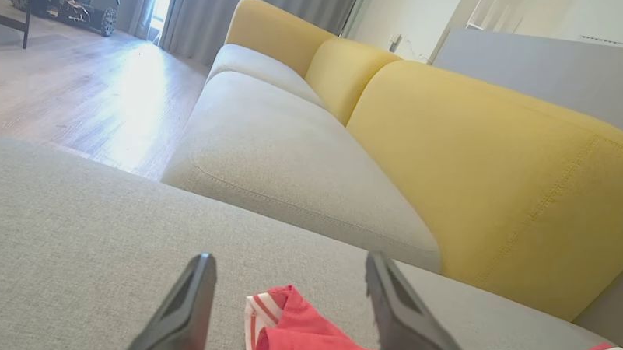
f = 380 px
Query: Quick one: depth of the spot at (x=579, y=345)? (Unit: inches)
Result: About 20.6 inches
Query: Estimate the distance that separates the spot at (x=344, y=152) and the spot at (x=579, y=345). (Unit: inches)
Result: About 27.1 inches
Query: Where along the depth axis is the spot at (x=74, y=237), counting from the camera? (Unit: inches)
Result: About 11.2 inches
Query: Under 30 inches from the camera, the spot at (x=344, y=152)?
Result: No
